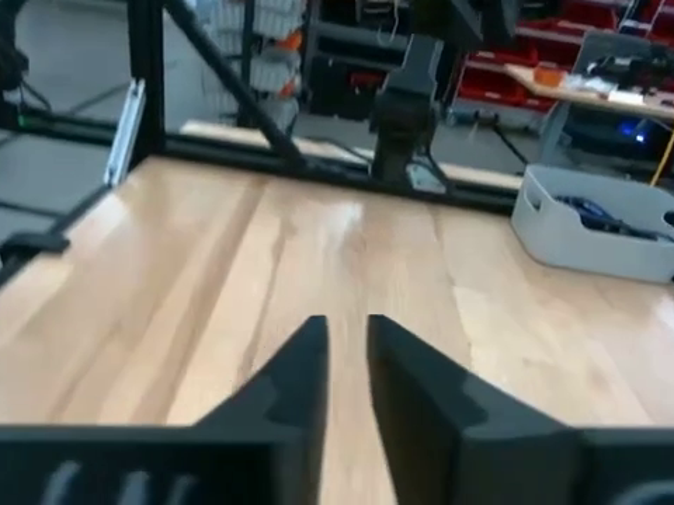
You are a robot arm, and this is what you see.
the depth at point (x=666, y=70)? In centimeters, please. 231.1
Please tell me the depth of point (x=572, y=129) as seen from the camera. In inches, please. 109.2
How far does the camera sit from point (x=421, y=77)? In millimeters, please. 609
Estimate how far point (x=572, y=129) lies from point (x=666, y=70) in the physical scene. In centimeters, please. 53.1
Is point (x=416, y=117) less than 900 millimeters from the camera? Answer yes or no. yes
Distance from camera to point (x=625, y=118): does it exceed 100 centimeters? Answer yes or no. yes
